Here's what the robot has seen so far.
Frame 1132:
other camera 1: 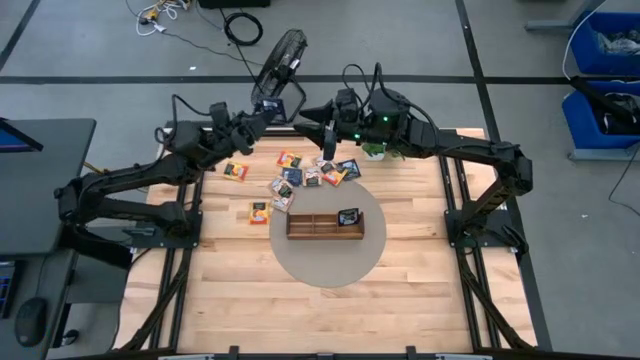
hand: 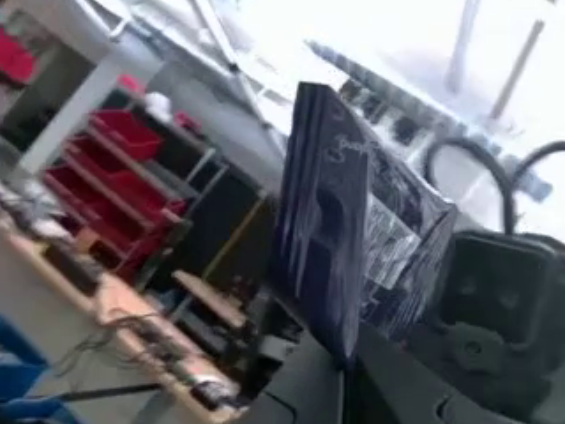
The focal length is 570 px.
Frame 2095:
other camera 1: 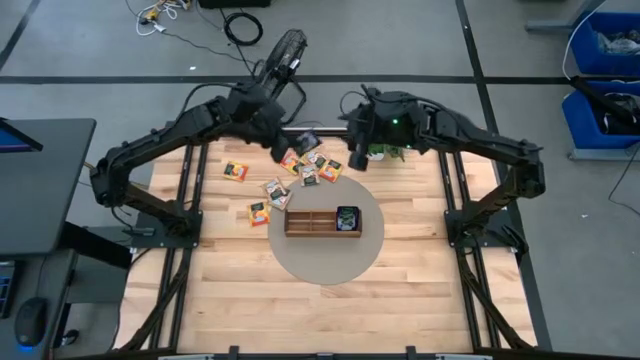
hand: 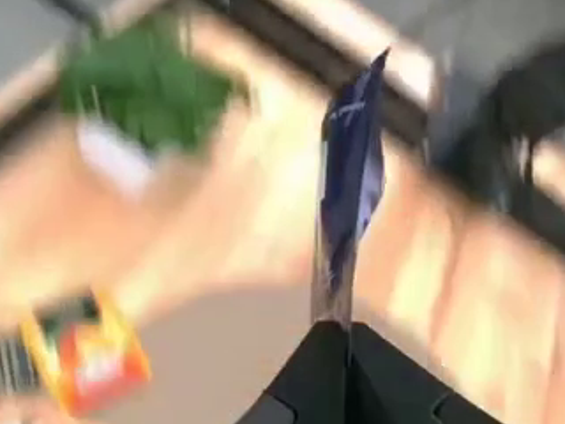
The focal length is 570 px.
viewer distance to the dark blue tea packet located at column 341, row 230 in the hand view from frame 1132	0.3 feet
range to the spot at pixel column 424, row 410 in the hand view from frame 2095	0.2 feet
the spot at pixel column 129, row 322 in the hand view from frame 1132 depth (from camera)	7.0 feet
